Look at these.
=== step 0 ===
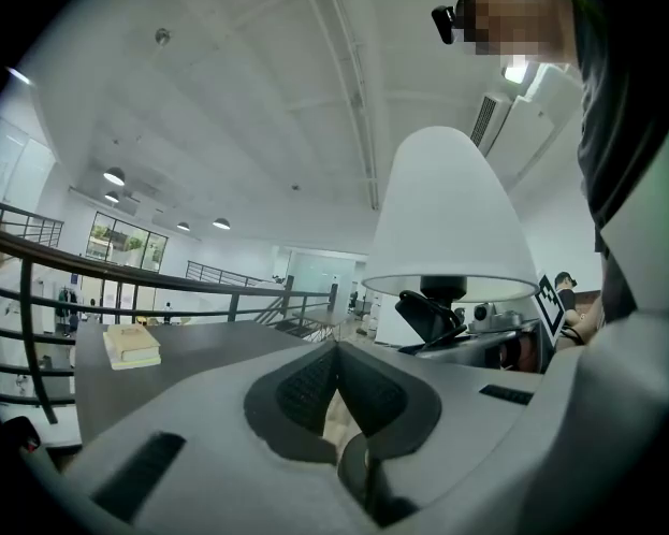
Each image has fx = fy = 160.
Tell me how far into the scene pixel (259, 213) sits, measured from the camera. Somewhere near 5.15 meters.
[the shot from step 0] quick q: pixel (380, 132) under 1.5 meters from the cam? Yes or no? no
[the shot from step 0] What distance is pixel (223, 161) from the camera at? 3.14 meters, roughly.
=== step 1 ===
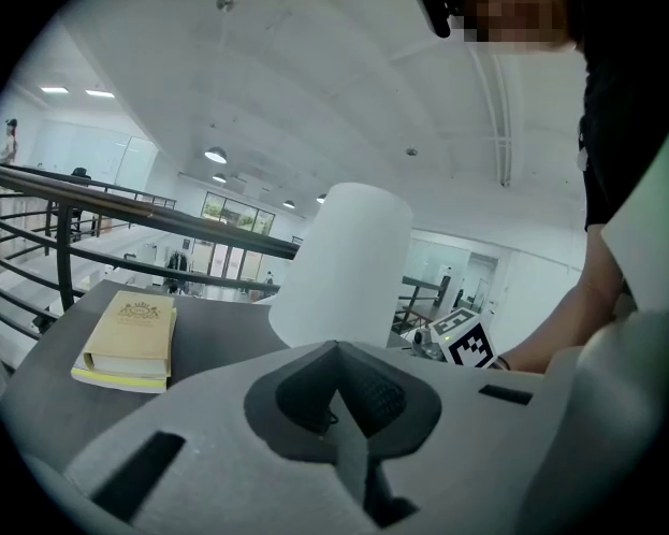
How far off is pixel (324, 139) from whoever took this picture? Its depth is about 3.39 meters.
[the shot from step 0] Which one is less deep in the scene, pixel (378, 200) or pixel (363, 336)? It's pixel (378, 200).
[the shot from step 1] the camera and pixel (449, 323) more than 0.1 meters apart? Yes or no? yes
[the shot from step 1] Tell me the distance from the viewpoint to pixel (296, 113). I'd estimate 2.65 meters.
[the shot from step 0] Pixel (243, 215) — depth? Estimated at 5.26 meters.
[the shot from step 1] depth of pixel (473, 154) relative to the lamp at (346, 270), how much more Just about 2.01 meters.
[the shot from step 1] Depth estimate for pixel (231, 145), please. The camera is 3.78 meters from pixel (231, 145).
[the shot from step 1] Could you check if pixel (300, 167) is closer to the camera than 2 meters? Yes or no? no
